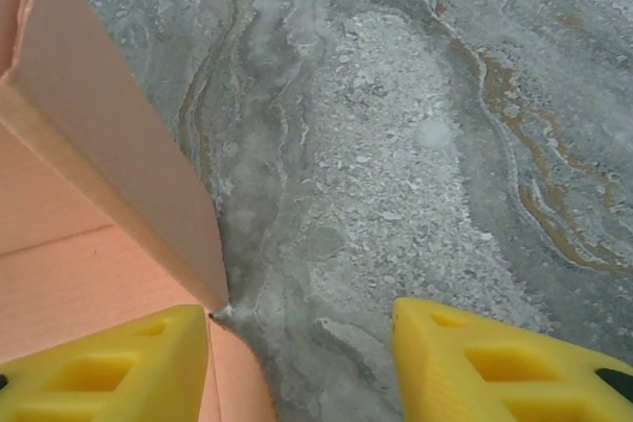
Question: fingertips to the paper box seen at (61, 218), forward component along the approach axis only?
[a] 1 in
[b] 2 in
Answer: b

Question: Compared with the jaws, is the paper box on the left or the right?
[a] left
[b] right
Answer: a

